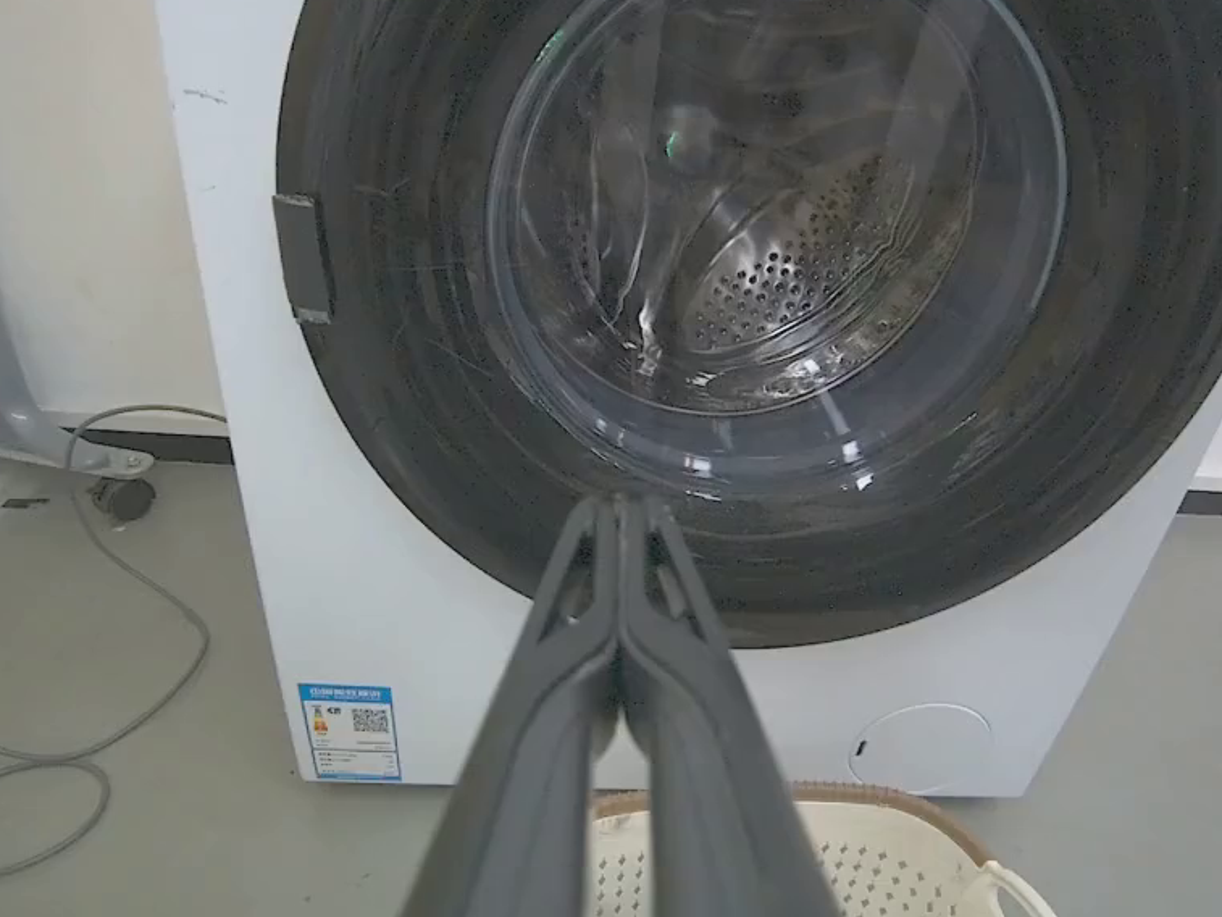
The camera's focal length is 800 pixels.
Horizontal centring requires the blue sticker to move toward the right.
Vertical direction in the photo, the blue sticker to the washing machine located at (769, 215): up.
from the camera's view, the blue sticker is, relative to the washing machine located at (769, 215), on the left.
